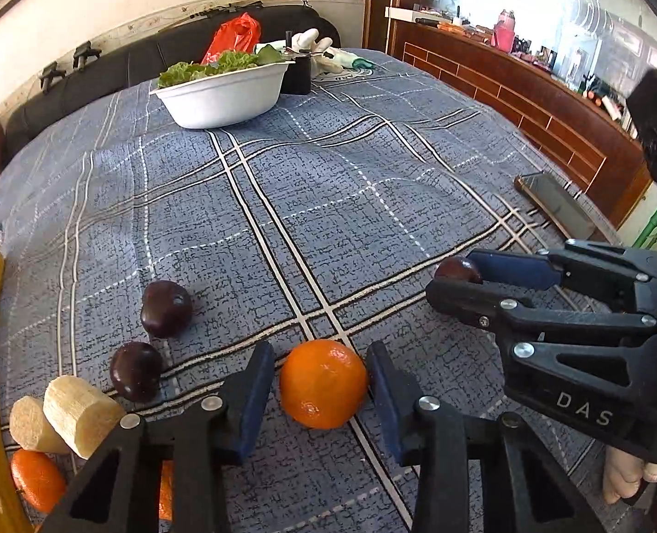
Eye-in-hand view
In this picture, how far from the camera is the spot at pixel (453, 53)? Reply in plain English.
The camera's distance to the spot at pixel (453, 53) comes out to 742 millimeters.
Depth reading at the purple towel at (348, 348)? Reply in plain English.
The camera can't see the purple towel from here.
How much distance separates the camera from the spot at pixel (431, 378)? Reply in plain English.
The camera depth at the spot at pixel (431, 378) is 121 millimeters.
